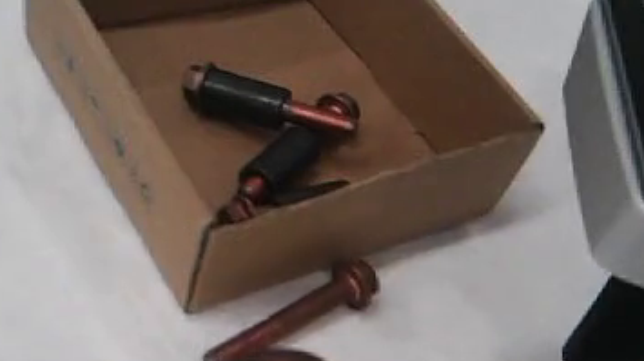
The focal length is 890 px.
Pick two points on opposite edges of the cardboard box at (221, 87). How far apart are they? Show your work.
True size ≈ 15.7 cm
Edges: (83, 133), (445, 15)
Size in the image = √((445 − 83)² + (133 − 15)²) = 381 px
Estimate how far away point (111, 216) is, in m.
0.34
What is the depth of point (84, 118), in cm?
34.7
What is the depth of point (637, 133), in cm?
16.5
